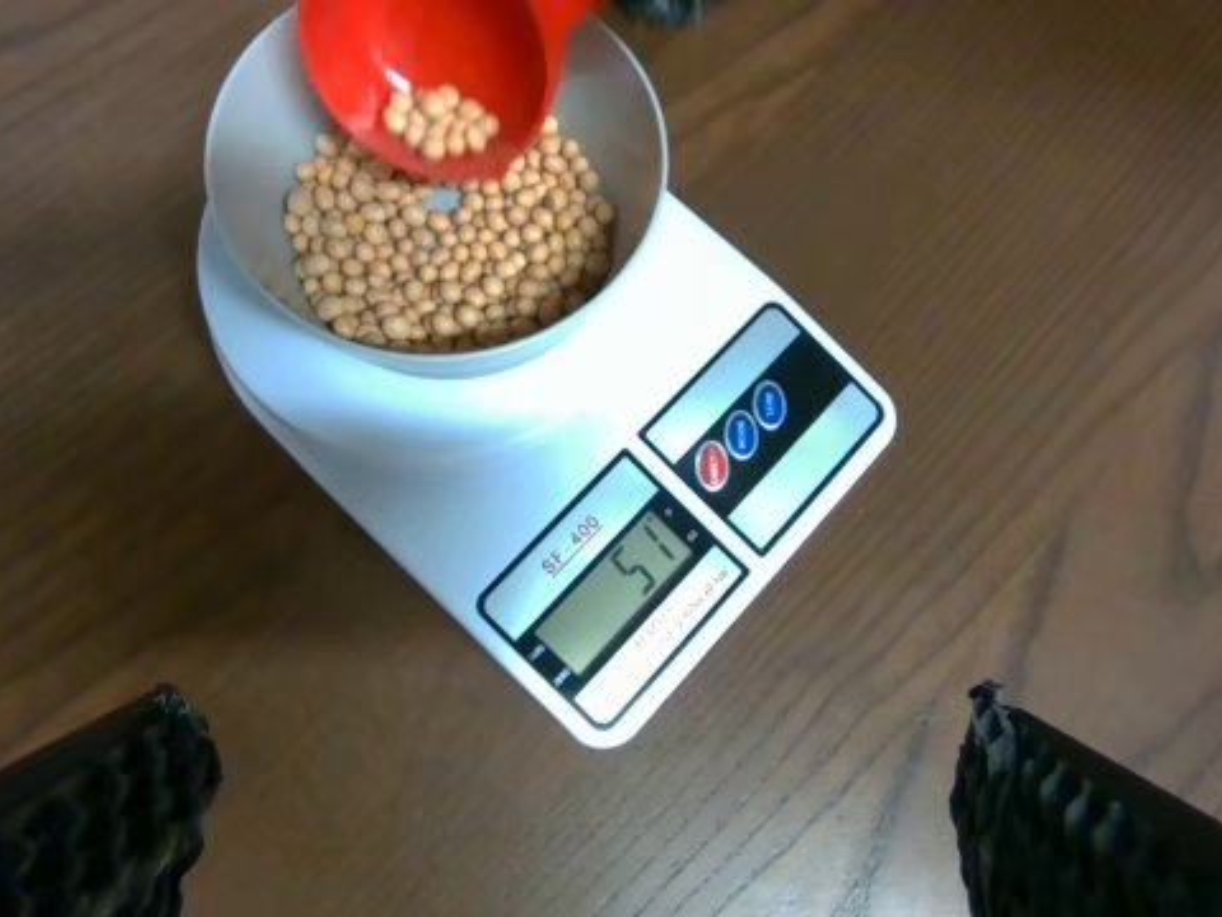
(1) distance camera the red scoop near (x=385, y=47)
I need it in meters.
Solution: 0.214 m
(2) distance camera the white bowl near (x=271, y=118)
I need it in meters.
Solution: 0.235 m
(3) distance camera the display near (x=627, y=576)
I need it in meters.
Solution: 0.254 m
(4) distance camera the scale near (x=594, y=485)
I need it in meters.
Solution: 0.258 m
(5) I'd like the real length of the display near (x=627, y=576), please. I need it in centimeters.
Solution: 5.1 cm
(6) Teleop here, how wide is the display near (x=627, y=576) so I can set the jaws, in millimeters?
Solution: 19 mm
